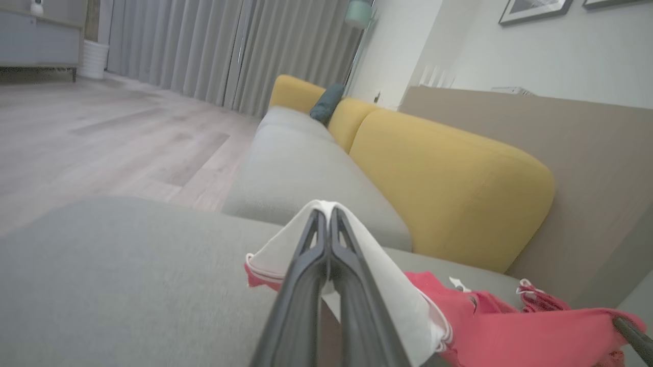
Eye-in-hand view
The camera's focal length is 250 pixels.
1. Tell me the distance between the camera and the cushion @ 127,280.
276 mm
2. What distance is the surface at 170,197 from the camera at?
1119 mm
3. Assess if the surface at 548,271 is at a larger distance from the camera than the surface at 144,61. True or false?
false
4. closer one? the surface at 393,99 / the surface at 354,70
the surface at 393,99
5. Report the depth value at the surface at 159,323.
244 mm
6. What's the camera's distance to the surface at 428,201?
824 mm
